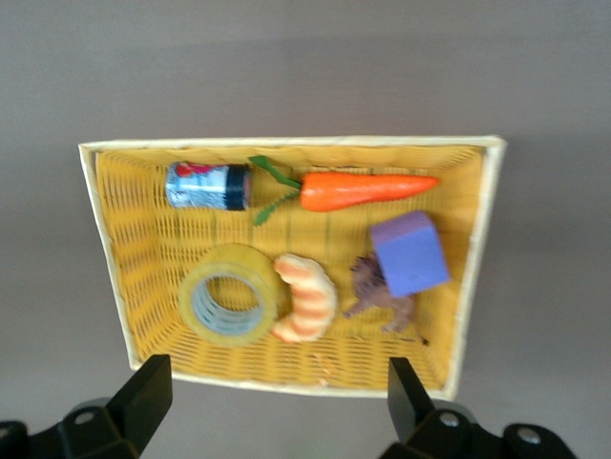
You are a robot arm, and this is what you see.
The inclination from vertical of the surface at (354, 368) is 27°.
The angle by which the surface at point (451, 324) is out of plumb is 19°.
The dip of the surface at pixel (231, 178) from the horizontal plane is 39°.
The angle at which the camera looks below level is 69°.
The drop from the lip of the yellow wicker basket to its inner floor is 0.06 m.
